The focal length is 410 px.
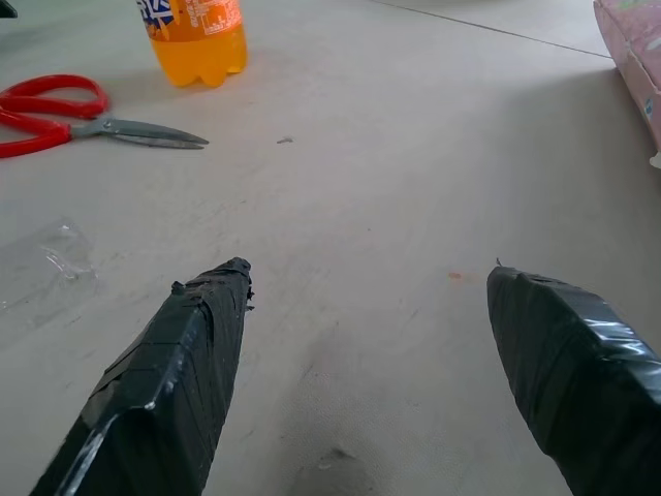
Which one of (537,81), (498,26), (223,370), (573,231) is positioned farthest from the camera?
(498,26)

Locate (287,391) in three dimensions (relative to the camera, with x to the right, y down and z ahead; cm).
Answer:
(-1.1, 4.2, 11.9)

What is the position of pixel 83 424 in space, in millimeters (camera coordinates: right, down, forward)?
(-32, 23, 54)

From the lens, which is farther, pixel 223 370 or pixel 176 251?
pixel 176 251

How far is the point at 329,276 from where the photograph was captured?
5.92 inches

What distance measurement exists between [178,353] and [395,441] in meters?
0.069

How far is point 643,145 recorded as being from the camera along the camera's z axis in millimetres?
189

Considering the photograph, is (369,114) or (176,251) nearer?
(176,251)

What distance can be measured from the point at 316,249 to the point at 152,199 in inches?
3.40

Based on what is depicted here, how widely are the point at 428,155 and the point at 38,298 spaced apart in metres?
0.176

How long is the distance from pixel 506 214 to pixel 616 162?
65 mm

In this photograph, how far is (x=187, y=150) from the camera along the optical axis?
219mm

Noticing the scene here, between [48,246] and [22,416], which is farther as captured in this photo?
[48,246]

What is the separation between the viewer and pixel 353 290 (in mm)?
144

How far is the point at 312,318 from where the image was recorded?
0.137m

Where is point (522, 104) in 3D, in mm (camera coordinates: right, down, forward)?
(110, -81, 225)

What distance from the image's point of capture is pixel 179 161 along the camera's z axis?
212 mm

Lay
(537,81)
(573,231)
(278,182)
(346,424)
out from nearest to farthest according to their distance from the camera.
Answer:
1. (346,424)
2. (573,231)
3. (278,182)
4. (537,81)

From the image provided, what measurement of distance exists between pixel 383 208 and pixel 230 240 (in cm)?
6.6

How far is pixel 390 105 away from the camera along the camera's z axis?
23.6 cm

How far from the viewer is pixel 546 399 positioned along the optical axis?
7.2 cm

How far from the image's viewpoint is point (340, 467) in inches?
4.06

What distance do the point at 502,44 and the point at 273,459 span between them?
30.6cm
